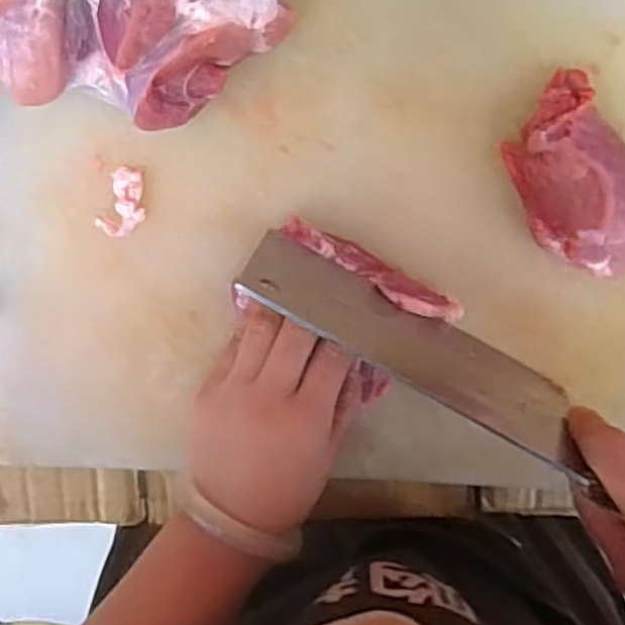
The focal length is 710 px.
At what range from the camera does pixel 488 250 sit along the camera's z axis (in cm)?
41.7

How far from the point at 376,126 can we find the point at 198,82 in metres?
0.104

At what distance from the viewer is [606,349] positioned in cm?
43.9

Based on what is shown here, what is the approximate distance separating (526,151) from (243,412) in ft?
0.664

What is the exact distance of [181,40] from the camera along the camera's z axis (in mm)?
324

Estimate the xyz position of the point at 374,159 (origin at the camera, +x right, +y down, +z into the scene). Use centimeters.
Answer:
(3.4, -8.8, 39.6)

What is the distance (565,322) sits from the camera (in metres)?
0.433

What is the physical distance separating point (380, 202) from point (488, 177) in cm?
6.3

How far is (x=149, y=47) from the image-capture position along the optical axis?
32.6 centimetres

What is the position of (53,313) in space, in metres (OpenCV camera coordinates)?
(-0.153, -0.001, 0.413)

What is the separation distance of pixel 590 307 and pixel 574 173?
0.321 ft

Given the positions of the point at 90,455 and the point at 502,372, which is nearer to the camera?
the point at 502,372

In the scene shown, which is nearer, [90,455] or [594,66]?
[594,66]

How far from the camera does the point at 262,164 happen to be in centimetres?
39.4

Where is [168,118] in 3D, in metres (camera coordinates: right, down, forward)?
(-0.074, -0.100, 0.350)

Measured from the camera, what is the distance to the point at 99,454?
0.447m

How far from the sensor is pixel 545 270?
42.2 centimetres

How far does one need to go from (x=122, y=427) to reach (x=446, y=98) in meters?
0.274

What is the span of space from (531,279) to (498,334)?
3.8cm

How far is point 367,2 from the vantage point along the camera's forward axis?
1.205ft

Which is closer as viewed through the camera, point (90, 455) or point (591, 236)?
point (591, 236)
